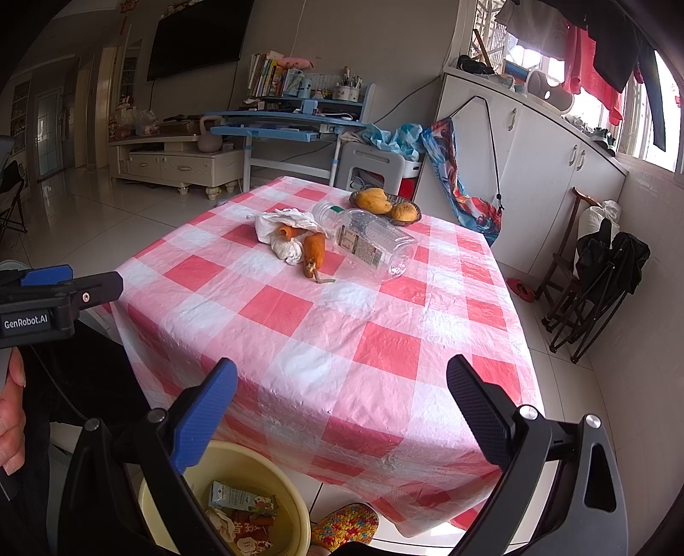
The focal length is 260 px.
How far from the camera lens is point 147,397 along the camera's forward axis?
11.31 inches

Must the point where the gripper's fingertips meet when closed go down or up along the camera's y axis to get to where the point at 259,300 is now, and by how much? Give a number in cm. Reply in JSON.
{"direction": "up", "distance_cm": 2.4}

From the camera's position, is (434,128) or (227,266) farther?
(434,128)

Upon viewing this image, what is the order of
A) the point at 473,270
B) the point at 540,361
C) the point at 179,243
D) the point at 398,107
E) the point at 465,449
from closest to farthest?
the point at 465,449 → the point at 179,243 → the point at 473,270 → the point at 540,361 → the point at 398,107

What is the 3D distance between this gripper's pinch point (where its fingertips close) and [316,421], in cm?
7.7

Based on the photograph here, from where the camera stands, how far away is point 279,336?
21.7 centimetres

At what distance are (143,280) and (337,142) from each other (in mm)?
1230

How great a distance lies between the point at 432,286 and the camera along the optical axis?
1.060 ft

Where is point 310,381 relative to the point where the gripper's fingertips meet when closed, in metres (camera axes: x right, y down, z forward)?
(-0.024, 0.033, 0.057)

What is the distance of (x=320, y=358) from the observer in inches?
8.12

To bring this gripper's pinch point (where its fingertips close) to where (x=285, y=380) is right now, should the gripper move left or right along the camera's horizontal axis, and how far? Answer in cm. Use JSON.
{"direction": "left", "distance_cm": 4.2}

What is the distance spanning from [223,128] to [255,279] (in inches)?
45.96

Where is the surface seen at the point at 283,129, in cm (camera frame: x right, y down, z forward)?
(-25.3, -68.2, 97.0)

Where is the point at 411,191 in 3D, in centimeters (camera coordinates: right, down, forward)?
(35.3, -48.5, 123.1)

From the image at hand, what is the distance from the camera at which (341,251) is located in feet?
1.117

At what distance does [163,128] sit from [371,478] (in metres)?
2.345

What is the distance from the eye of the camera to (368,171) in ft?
4.027

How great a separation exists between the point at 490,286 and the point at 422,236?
155mm

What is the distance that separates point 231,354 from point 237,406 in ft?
0.199

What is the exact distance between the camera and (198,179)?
1.392 metres

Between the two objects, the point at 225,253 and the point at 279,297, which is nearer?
the point at 279,297

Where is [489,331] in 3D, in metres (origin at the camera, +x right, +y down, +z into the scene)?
(0.170, 0.050, 0.266)

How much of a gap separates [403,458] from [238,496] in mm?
348

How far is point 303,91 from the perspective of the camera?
121.8 cm

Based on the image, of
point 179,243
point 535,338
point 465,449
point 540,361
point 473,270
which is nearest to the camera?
point 465,449

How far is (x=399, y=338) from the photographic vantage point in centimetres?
24.0

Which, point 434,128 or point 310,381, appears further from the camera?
point 434,128
